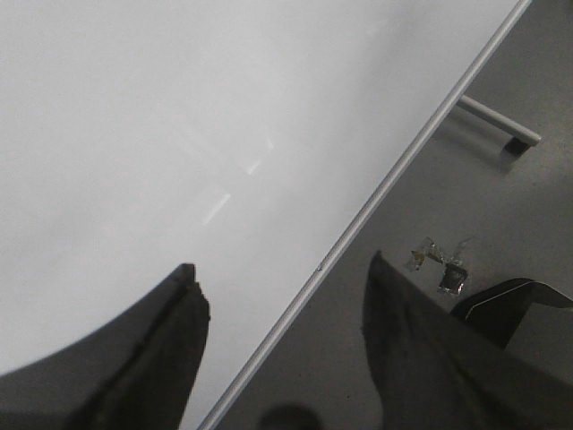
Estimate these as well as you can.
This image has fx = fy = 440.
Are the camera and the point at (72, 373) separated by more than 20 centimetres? No.
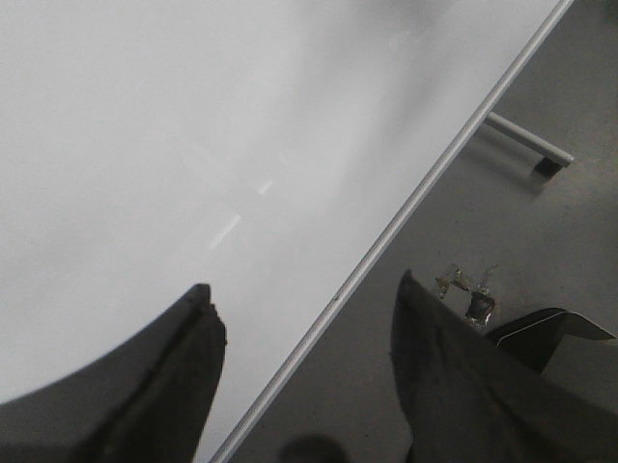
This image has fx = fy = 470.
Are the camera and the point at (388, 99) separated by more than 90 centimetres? No.
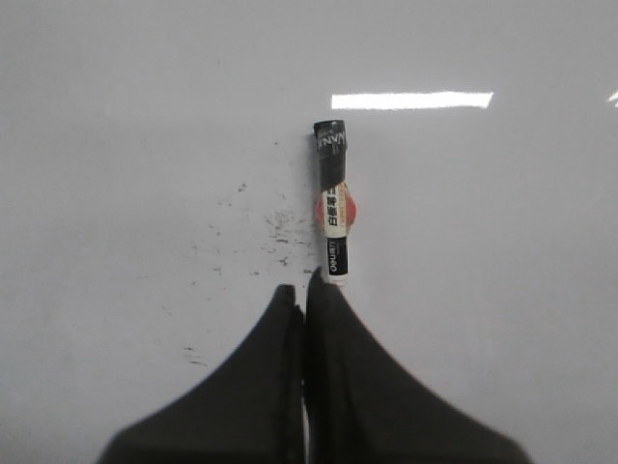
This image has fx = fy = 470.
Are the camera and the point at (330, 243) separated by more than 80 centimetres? No.
